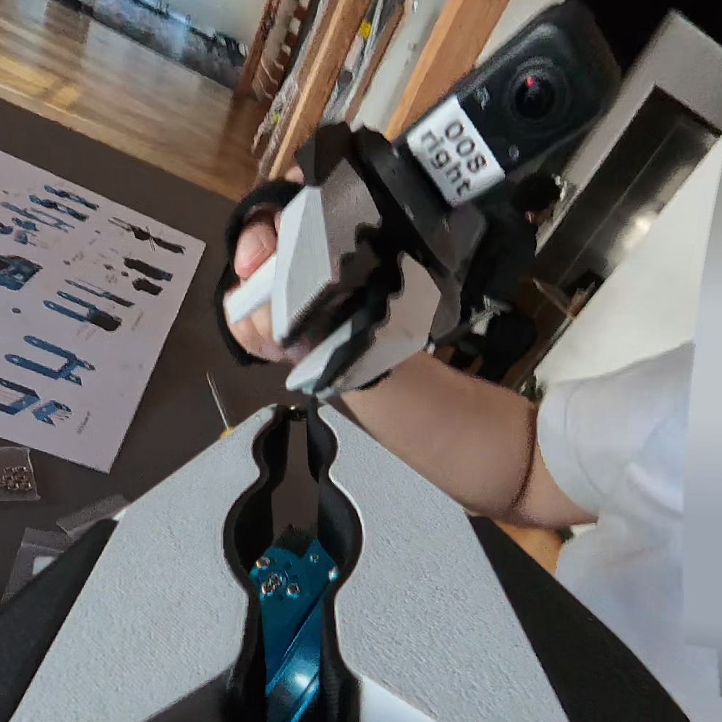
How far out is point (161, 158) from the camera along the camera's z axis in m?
5.110

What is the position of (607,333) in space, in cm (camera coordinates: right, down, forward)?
(124.0, -9.7, 321.3)

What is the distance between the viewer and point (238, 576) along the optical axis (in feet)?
0.263

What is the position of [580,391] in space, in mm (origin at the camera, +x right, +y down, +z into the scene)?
(151, 27, 431)

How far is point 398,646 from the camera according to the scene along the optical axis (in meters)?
0.070

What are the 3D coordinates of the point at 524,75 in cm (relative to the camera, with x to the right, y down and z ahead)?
(5.9, -10.4, 25.2)

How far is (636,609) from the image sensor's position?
29.9 cm

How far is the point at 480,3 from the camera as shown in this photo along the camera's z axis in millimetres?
2563

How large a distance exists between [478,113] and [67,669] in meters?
0.259

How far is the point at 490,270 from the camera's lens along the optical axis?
8.295 feet

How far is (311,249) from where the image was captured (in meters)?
0.186

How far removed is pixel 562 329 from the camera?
14.324 ft

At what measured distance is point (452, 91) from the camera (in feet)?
0.889
